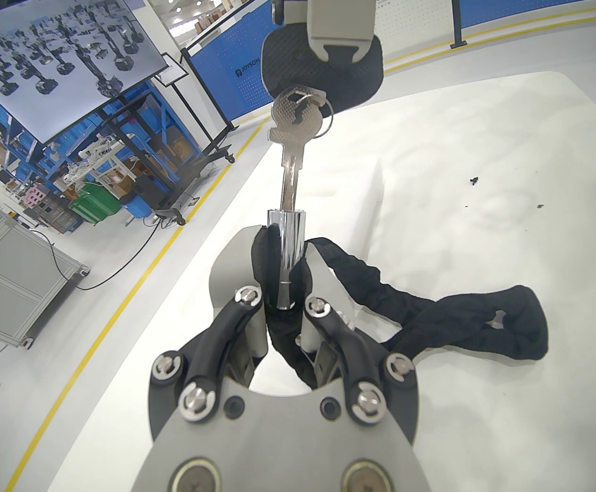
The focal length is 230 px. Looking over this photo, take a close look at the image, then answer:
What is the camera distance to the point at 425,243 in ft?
0.84

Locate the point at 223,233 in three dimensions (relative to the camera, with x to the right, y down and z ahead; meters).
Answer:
(-0.141, -0.024, 0.416)

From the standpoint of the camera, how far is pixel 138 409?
0.787ft

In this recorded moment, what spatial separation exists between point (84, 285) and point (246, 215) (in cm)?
276.2

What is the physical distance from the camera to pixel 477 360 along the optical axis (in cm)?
17.0

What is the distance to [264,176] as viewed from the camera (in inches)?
19.92

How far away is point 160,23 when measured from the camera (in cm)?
254.7

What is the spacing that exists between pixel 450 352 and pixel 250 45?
3.56 m

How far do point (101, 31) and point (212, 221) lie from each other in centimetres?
189.8

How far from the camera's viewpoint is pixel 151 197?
2021mm

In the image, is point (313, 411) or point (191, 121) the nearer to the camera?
point (313, 411)

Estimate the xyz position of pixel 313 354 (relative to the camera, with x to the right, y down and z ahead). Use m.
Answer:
(0.006, 0.041, 0.084)

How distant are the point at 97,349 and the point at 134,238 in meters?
1.37

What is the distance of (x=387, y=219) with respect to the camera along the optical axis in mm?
298

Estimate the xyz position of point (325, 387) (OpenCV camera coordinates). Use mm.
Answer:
(8, 40, 63)

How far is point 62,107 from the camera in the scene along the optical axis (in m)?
1.42

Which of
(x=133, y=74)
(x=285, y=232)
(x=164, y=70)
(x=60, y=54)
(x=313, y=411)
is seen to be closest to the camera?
(x=313, y=411)

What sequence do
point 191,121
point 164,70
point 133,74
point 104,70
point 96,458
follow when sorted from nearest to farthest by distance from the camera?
point 96,458, point 104,70, point 133,74, point 164,70, point 191,121

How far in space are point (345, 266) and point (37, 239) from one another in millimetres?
3129

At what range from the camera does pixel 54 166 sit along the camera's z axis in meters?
3.35

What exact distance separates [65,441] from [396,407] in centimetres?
178.9

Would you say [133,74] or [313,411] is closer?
[313,411]

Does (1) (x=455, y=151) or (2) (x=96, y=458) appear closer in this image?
(2) (x=96, y=458)
